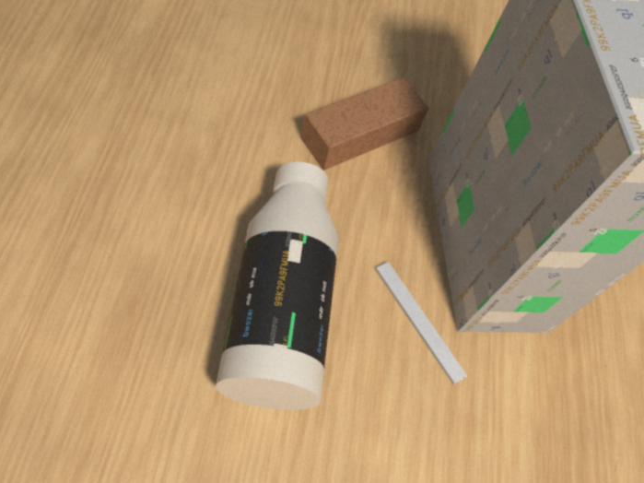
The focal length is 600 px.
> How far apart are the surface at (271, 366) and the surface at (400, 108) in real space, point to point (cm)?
~19.7 cm
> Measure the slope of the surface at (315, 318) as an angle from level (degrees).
~40°
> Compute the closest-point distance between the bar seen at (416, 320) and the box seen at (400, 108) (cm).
~7.3 cm
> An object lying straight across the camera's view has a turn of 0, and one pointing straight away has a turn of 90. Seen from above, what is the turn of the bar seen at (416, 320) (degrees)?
~59°
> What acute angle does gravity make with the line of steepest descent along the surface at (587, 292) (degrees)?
~0°
